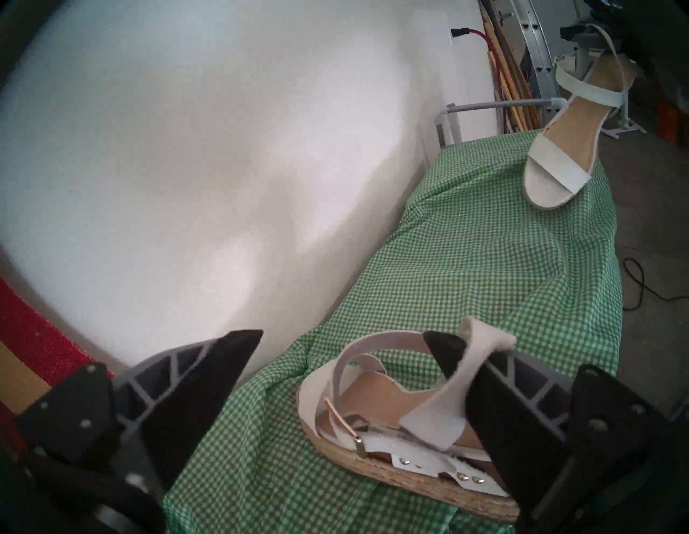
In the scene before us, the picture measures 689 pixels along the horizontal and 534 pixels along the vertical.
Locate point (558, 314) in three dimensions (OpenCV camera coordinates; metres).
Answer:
(0.205, 0.046, 0.223)

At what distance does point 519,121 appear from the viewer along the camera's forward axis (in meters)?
1.359

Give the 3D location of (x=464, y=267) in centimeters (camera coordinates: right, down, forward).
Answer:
(16.0, 0.3, 33.6)

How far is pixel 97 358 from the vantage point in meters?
0.176

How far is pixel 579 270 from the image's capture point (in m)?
0.250

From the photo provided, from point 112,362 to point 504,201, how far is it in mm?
515

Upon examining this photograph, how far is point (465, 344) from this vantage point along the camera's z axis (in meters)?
0.089

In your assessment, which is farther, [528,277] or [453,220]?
[453,220]

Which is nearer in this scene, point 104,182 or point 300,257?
point 104,182

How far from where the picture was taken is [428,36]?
23.00 inches

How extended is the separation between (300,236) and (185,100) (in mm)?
193

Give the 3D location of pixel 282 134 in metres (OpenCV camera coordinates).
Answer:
(-0.070, -0.154, 0.297)

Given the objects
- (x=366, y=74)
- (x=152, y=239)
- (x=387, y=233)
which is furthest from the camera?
(x=387, y=233)

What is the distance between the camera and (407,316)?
0.322 m

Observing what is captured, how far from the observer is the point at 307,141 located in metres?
0.327

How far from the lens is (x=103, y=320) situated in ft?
0.591

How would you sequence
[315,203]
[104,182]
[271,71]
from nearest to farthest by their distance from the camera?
[104,182] < [271,71] < [315,203]

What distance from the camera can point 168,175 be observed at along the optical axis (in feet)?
0.685

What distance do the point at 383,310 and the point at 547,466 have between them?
0.991ft

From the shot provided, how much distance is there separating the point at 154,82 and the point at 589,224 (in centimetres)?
49.4

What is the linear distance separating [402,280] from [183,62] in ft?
1.154

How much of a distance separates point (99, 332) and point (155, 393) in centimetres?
18.1

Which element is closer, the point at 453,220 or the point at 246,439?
the point at 246,439
